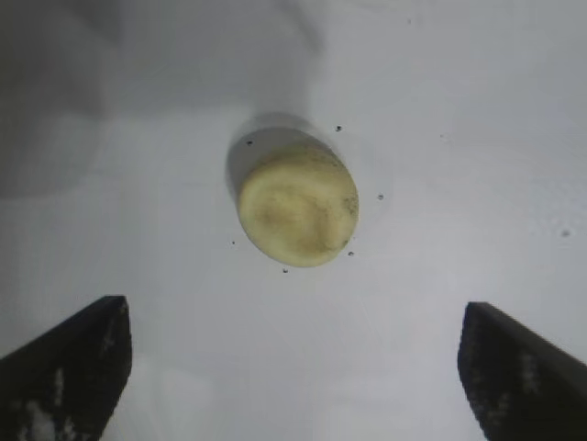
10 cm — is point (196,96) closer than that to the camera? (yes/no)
no
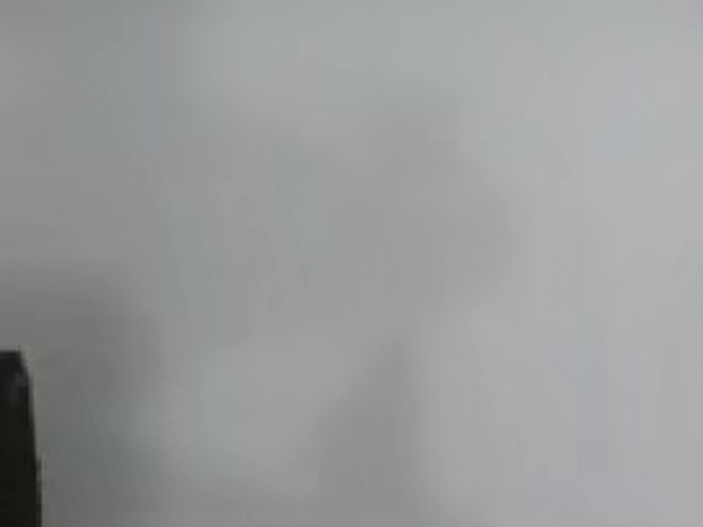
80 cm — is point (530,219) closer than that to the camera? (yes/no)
yes
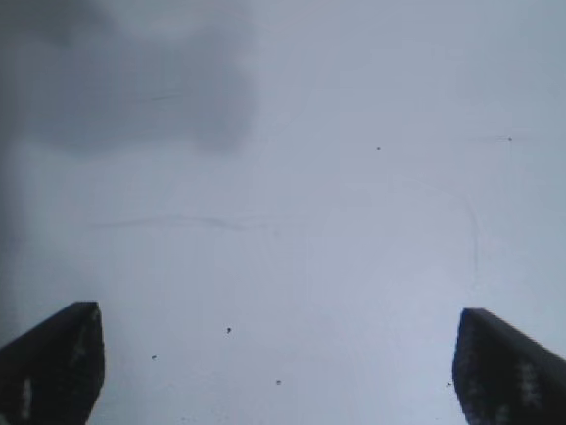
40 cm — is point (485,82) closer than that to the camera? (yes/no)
yes
